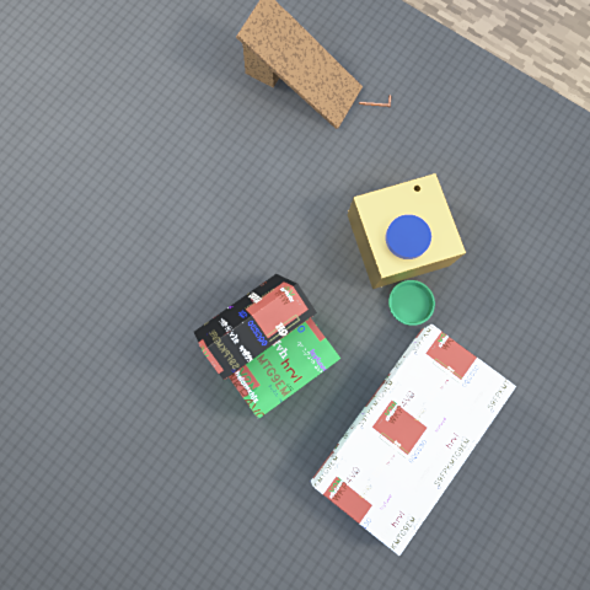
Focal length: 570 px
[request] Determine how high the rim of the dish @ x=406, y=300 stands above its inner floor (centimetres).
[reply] Approx. 0.9cm
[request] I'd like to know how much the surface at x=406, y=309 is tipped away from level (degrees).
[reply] Approx. 0 deg
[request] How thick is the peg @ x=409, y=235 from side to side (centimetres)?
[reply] Approx. 5.0cm
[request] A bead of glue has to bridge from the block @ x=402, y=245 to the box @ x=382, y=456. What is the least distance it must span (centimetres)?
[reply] Approx. 6.4cm
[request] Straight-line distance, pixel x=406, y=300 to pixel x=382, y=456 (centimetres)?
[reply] Approx. 18.9cm
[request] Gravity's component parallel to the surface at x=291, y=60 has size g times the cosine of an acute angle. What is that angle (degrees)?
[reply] Approx. 58 deg
